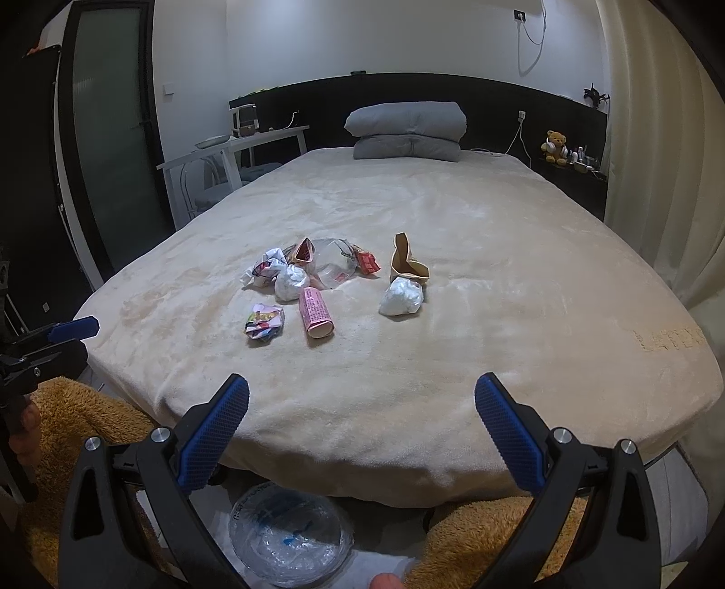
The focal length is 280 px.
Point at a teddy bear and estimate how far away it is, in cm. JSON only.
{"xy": [555, 146], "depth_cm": 137.0}
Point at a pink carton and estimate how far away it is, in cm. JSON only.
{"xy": [315, 313], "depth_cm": 32.6}
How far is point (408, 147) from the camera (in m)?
1.363
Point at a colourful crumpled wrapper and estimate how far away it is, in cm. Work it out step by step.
Pixel: (264, 321)
Opposite edges: (247, 320), (283, 326)
Size in the image = √((283 - 247)² + (326 - 320)²) = 36 px
Actual size ≈ 4.7 cm
Depth = focal length · actual size / size in the image = 280 · 4.7 / 36 = 36.6 cm
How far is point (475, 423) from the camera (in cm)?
24.6
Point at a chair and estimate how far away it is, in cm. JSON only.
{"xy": [212, 198], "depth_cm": 141.1}
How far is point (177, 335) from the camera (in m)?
0.361
